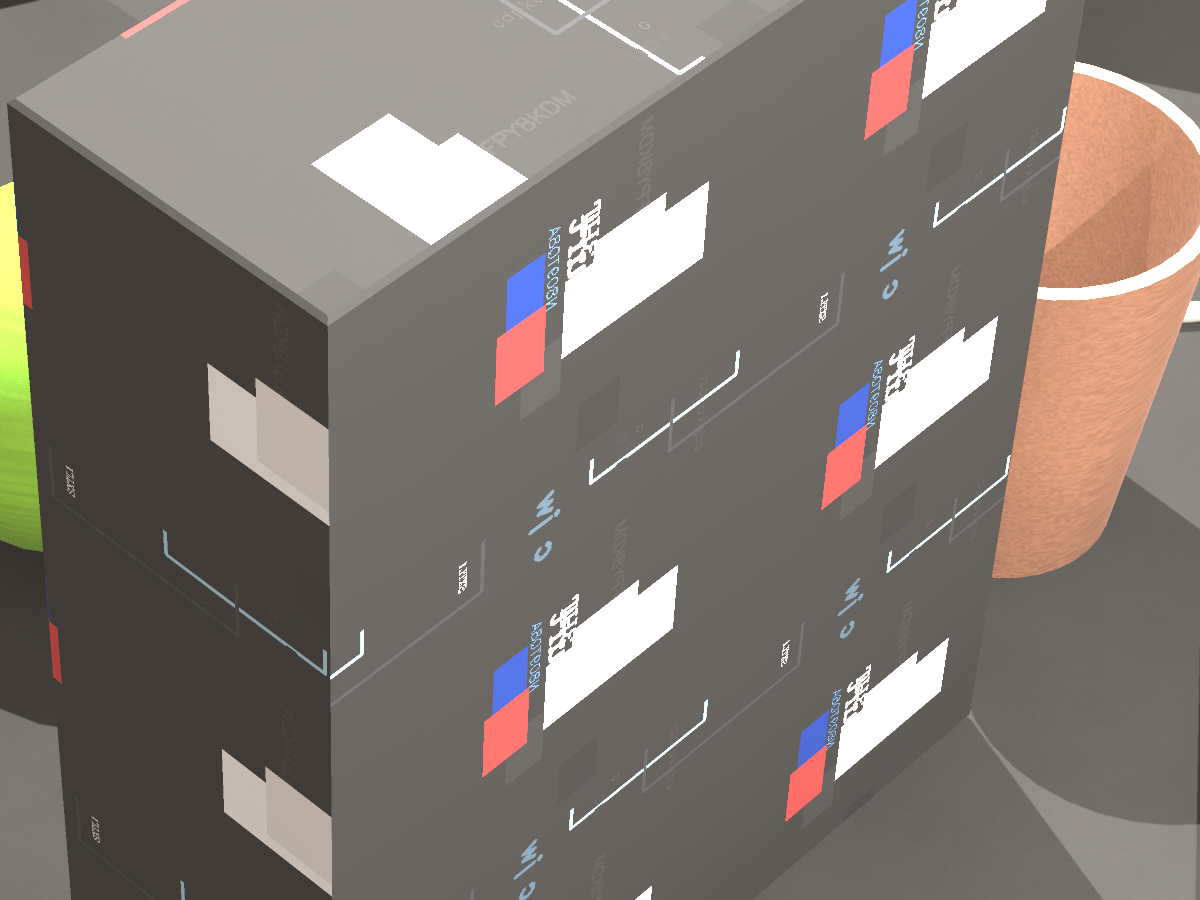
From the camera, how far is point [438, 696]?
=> 582 mm.
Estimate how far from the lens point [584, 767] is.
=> 630 mm.
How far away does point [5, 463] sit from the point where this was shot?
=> 721 mm.
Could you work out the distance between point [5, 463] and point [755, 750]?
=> 146 mm.
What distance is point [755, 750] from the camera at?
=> 677 mm.
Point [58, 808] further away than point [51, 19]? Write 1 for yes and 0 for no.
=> 0
